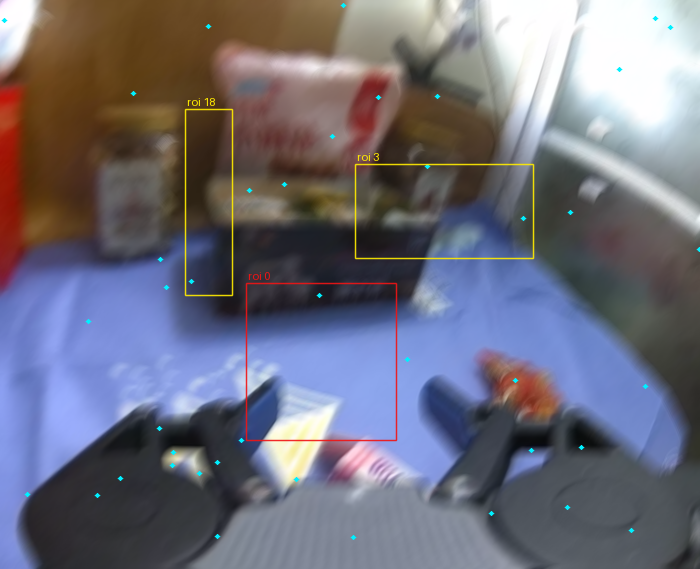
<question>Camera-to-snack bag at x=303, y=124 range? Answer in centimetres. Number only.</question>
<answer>36.4</answer>
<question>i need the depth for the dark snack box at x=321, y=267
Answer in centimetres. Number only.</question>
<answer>29.1</answer>
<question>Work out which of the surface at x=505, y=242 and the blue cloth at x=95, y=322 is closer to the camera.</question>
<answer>blue cloth at x=95, y=322</answer>
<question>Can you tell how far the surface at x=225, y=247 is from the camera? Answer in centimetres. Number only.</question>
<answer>24.5</answer>
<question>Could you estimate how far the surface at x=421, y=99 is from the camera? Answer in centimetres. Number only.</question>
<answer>48.5</answer>
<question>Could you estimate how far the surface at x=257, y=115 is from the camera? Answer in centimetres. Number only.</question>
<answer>34.5</answer>
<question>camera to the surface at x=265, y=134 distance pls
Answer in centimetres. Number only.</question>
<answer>35.7</answer>
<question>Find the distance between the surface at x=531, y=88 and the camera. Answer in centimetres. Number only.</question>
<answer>55.8</answer>
